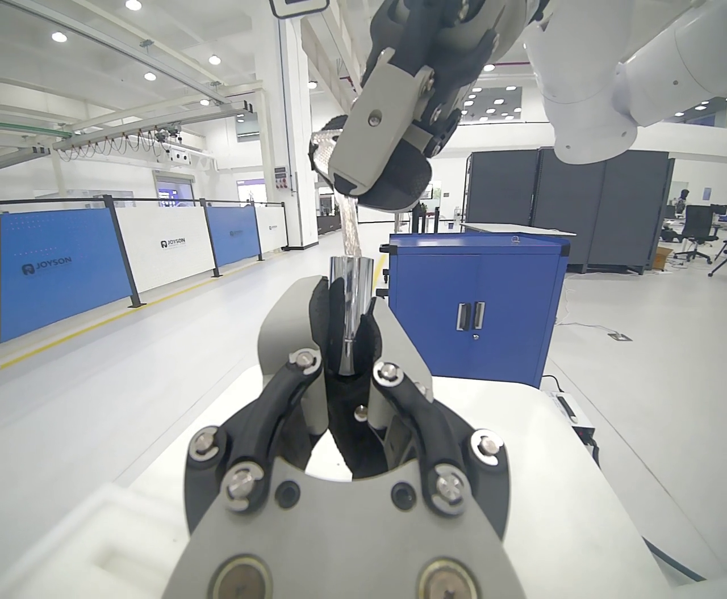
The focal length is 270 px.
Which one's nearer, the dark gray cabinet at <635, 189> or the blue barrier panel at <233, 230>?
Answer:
the dark gray cabinet
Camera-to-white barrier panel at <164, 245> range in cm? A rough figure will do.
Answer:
around 332 cm
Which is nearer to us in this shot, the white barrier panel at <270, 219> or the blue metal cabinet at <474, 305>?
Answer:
the blue metal cabinet
